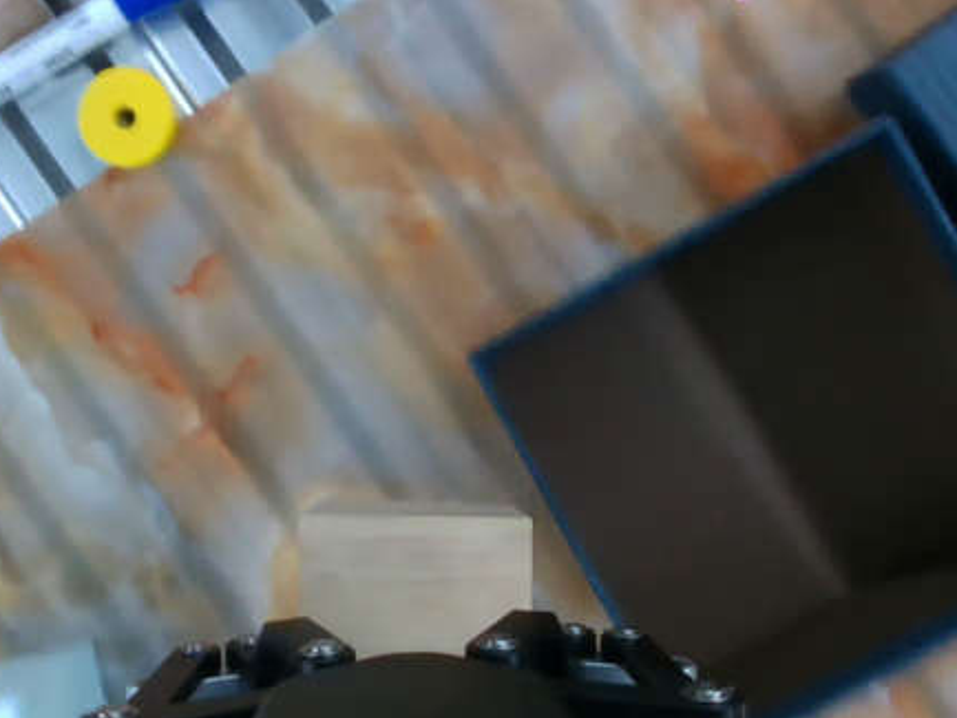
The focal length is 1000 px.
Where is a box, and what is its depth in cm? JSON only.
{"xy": [818, 489], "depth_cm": 36.8}
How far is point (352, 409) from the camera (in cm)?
38.0
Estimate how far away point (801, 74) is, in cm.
36.7
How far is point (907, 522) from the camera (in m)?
0.36
